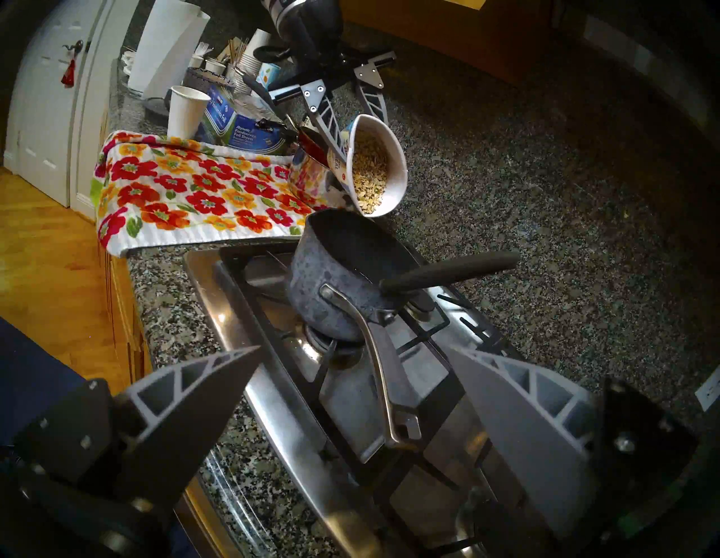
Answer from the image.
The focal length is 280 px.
the spot at pixel (306, 164) camera range: 22.4 inches
depth at the spot at pixel (121, 205): 13.1 inches
distance from camera to the spot at pixel (290, 393): 10.3 inches
distance from camera to the spot at pixel (253, 67): 34.9 inches
dist the spot at pixel (399, 292) to the spot at pixel (289, 474): 7.3 inches
